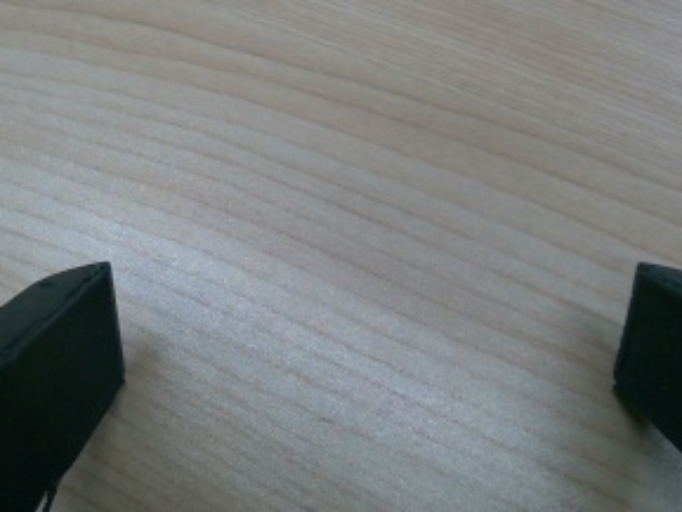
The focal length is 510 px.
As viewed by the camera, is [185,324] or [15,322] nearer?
[15,322]

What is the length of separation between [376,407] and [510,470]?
2.6cm

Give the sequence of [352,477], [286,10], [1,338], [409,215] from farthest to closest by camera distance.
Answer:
[286,10]
[409,215]
[352,477]
[1,338]

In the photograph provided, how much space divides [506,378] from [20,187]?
0.11 metres

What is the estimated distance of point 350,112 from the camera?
0.409 ft

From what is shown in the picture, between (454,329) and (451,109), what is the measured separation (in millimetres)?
56

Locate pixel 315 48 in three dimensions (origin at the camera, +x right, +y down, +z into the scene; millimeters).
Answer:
(-7, -55, 134)

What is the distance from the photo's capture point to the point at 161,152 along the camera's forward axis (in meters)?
0.12

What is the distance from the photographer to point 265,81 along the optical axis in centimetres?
12.8

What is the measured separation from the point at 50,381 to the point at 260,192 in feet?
0.20

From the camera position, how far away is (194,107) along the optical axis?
0.12 metres

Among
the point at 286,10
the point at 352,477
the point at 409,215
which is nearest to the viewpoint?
the point at 352,477

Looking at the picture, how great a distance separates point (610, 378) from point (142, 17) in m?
0.14

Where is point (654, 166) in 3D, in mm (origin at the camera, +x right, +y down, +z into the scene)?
(72, -21, 120)

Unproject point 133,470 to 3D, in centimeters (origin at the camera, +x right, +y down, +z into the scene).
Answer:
(-3.7, 3.8, 8.9)

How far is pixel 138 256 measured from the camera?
0.11 metres

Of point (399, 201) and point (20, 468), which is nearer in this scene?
point (20, 468)

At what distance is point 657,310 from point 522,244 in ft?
0.11

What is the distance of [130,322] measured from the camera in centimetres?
10.1

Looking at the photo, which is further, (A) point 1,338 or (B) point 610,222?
(B) point 610,222

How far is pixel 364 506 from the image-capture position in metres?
0.09

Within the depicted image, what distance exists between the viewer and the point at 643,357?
0.269 ft

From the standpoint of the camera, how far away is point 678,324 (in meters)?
0.07
